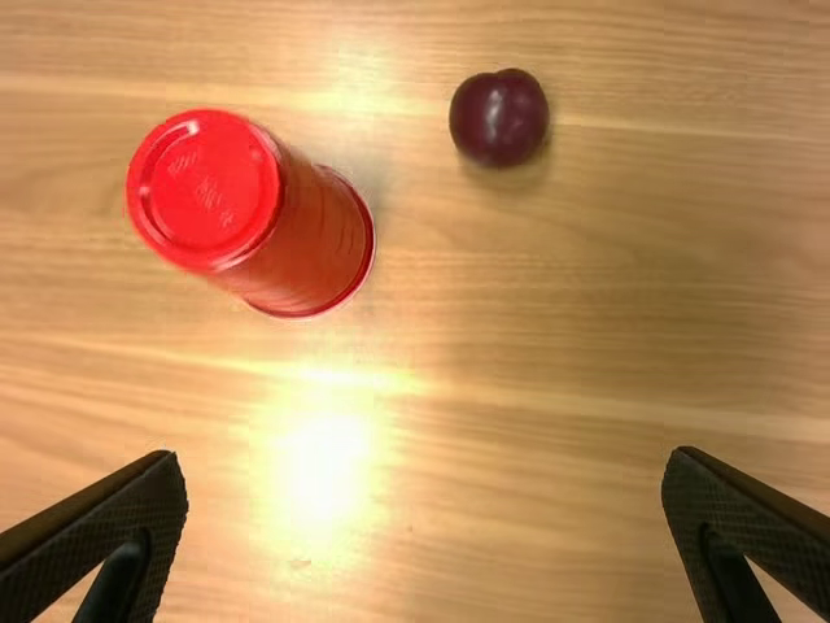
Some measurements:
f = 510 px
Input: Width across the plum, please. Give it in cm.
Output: 5.2
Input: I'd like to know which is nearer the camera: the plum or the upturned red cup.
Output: upturned red cup
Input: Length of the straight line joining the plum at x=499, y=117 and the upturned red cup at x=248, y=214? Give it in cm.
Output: 13.8
